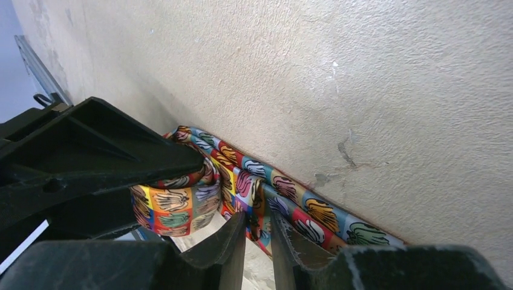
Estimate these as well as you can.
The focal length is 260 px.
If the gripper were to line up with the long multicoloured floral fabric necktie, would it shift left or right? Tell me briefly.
I'm going with left.
